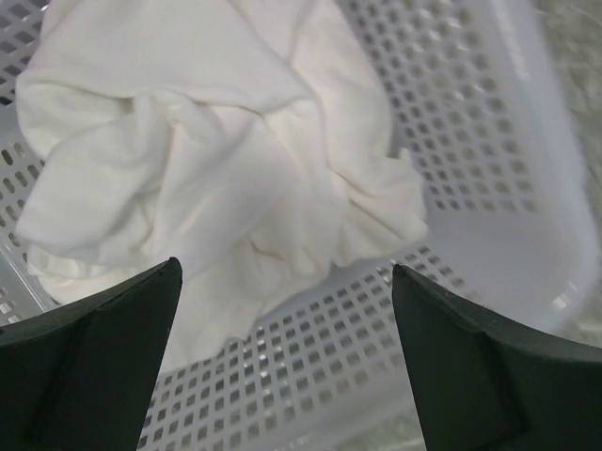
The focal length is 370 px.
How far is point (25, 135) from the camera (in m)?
0.168
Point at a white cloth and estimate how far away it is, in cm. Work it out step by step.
Pixel: (212, 133)
Edges: (37, 185), (420, 185)
Apparent size = 420 − 37 = 383 px
Actual size ≈ 19.5 cm
Distance = focal length × actual size ÷ apparent size = 370 × 19.5 ÷ 383 = 18.8 cm
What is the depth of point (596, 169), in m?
0.269
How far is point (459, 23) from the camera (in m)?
0.163
